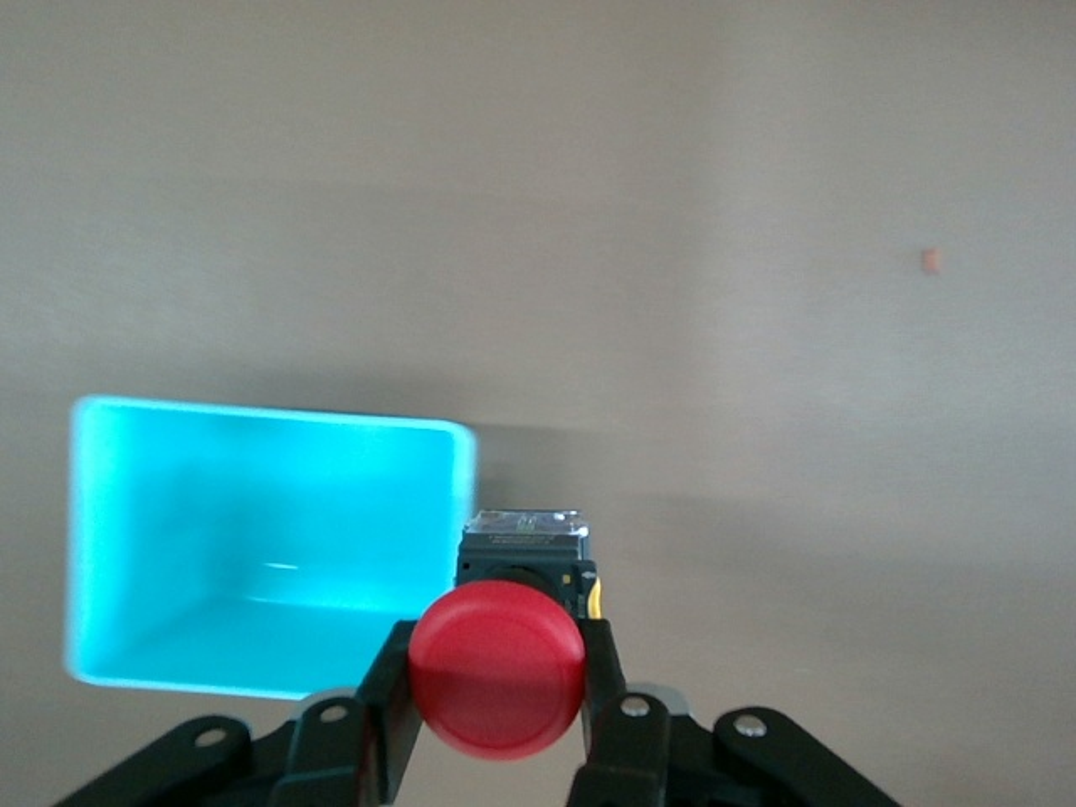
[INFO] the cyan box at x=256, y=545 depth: 31 centimeters
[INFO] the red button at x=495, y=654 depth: 13 centimeters
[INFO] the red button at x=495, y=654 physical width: 4 centimeters
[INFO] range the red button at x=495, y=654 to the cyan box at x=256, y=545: 21 centimeters
